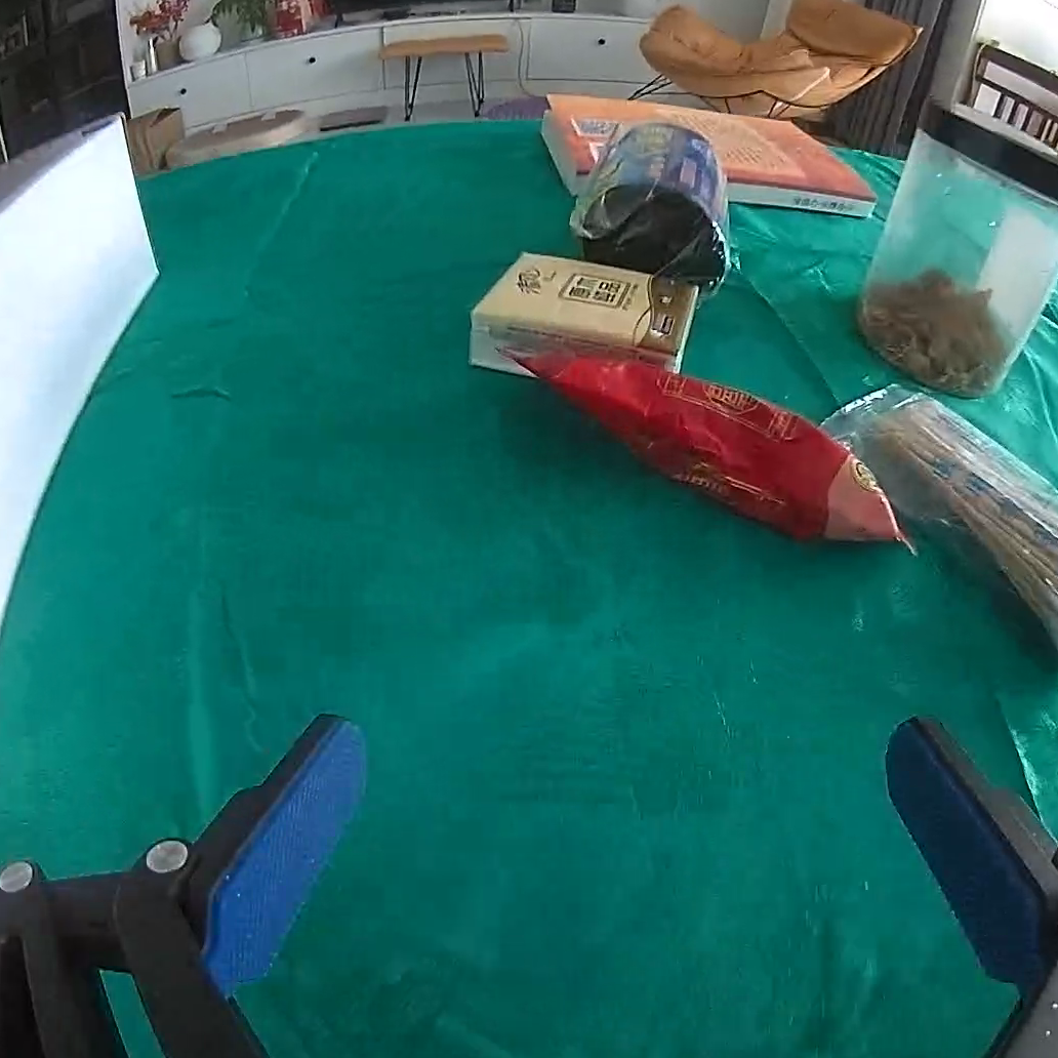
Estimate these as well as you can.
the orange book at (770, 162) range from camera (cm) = 35
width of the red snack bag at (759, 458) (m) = 0.03
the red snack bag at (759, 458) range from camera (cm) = 18
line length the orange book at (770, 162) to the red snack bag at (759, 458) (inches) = 11
